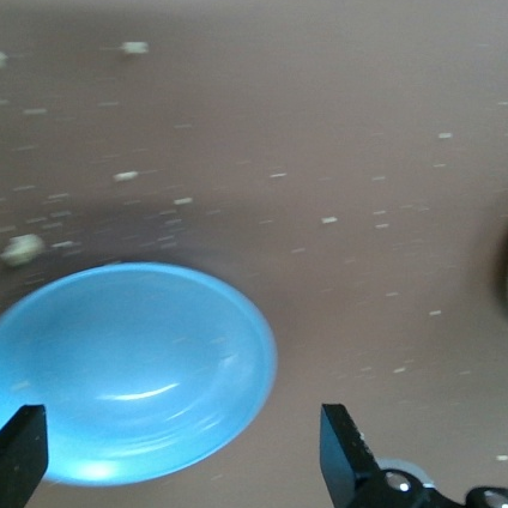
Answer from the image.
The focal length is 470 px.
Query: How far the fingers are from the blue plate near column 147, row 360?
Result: Approximately 18 cm.
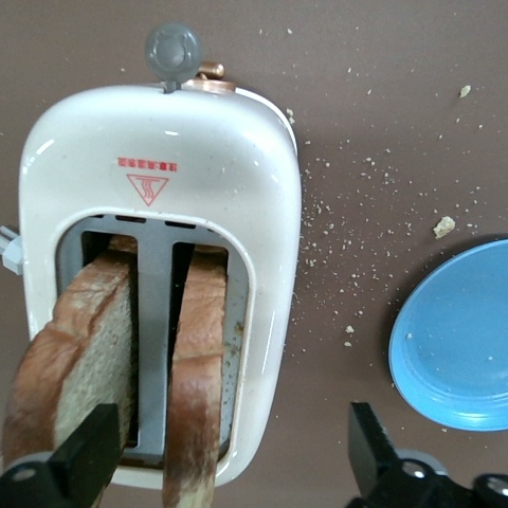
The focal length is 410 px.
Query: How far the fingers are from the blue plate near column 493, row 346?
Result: Approximately 32 cm.
